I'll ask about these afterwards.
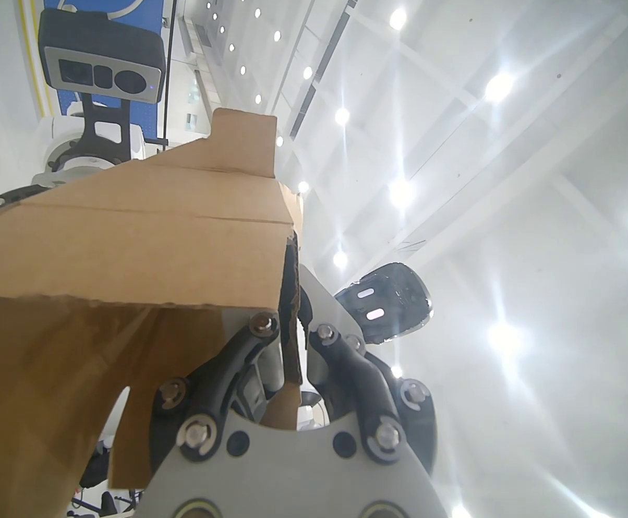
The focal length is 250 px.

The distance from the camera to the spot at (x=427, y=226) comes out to four hundred fifty centimetres.
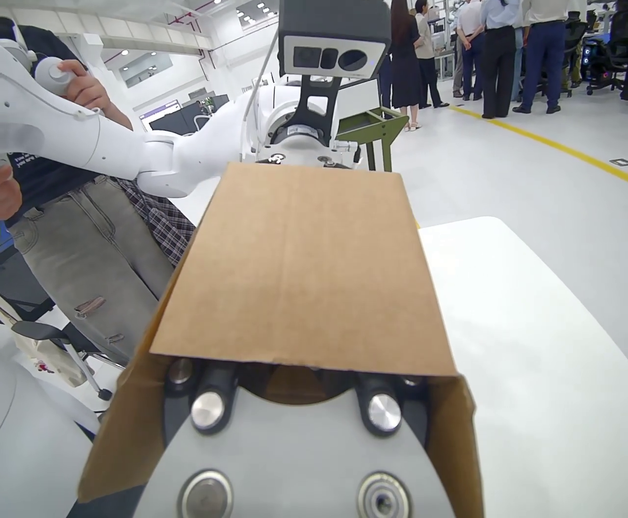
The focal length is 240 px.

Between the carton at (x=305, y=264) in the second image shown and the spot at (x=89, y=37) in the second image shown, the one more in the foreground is the carton at (x=305, y=264) in the second image shown.
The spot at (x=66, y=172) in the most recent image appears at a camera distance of forty-four centimetres.
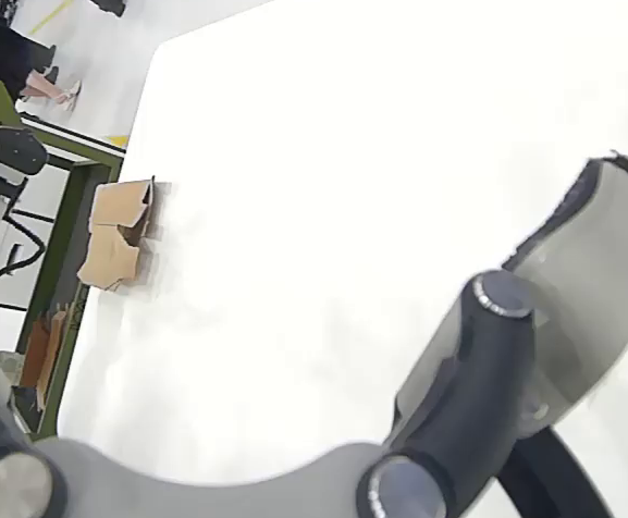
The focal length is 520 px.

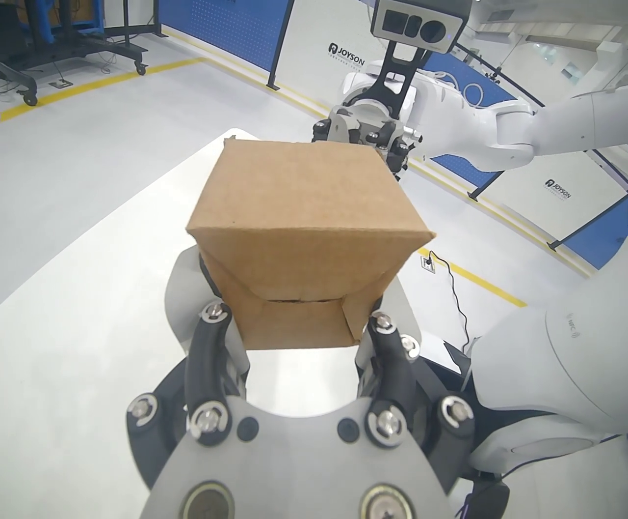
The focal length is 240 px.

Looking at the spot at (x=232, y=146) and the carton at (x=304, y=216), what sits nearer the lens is the carton at (x=304, y=216).
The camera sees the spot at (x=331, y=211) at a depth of seven centimetres.
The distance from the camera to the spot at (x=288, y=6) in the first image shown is four hundred seventy-six centimetres.
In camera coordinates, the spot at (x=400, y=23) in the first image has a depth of three hundred ninety-three centimetres.
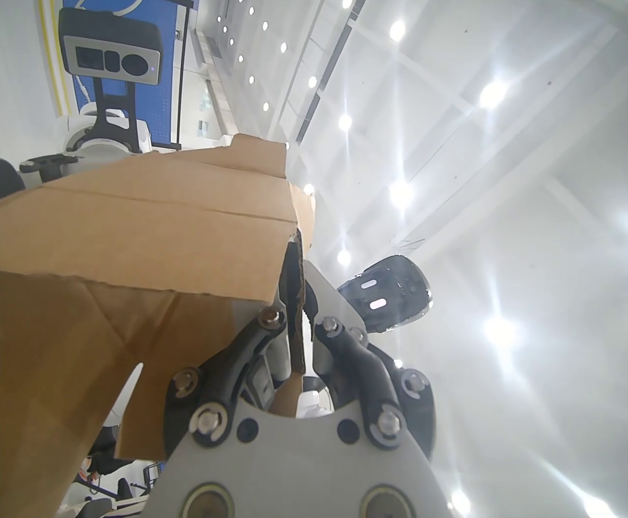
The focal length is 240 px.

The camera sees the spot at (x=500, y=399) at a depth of three hundred forty-two centimetres.
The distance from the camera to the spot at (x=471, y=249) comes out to three hundred ninety-four centimetres.
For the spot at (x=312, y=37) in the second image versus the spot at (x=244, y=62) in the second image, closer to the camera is the spot at (x=312, y=37) in the second image.
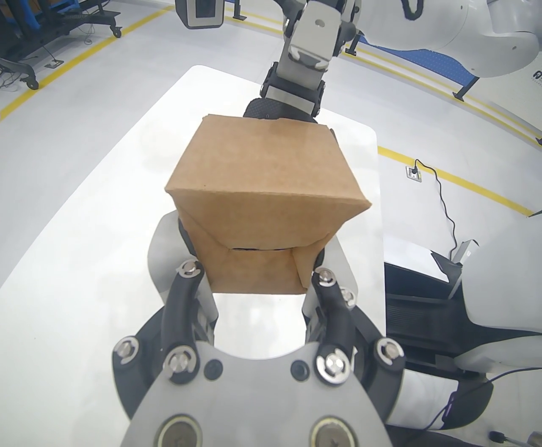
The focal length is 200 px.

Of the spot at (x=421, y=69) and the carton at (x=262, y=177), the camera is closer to the carton at (x=262, y=177).
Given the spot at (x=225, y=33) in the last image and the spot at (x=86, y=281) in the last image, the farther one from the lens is the spot at (x=225, y=33) in the last image.
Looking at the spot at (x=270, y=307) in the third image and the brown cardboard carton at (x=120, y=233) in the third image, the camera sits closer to the spot at (x=270, y=307) in the third image.
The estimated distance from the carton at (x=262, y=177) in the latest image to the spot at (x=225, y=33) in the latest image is two hundred ninety centimetres.
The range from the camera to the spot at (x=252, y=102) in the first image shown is five hundred ninety-six centimetres.
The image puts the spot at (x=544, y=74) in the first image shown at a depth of three hundred twenty-three centimetres.
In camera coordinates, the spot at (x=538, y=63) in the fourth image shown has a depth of two hundred thirty-four centimetres.
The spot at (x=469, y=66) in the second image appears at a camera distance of two hundred eighty-three centimetres.
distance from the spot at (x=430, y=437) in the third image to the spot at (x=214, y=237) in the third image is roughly fifty centimetres
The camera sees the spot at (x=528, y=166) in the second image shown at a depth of one hundred fifty-six centimetres.
